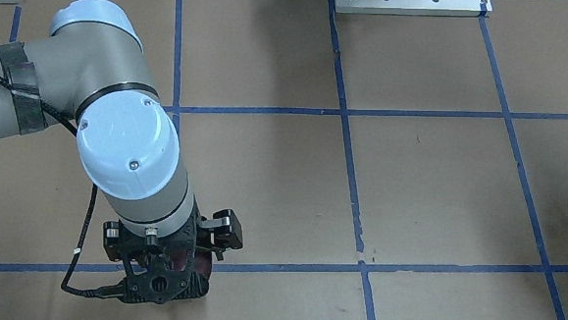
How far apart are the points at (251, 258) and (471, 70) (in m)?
0.461
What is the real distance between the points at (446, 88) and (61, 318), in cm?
63.3
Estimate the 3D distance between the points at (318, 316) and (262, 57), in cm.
40.4
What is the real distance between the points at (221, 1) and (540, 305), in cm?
63.4
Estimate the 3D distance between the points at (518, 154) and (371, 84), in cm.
22.7
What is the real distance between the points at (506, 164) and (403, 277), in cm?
23.5
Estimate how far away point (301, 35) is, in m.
1.046
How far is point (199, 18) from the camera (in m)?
1.055
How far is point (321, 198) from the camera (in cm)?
90.9
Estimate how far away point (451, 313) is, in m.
0.840
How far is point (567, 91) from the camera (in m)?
1.026
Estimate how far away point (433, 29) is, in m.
1.071
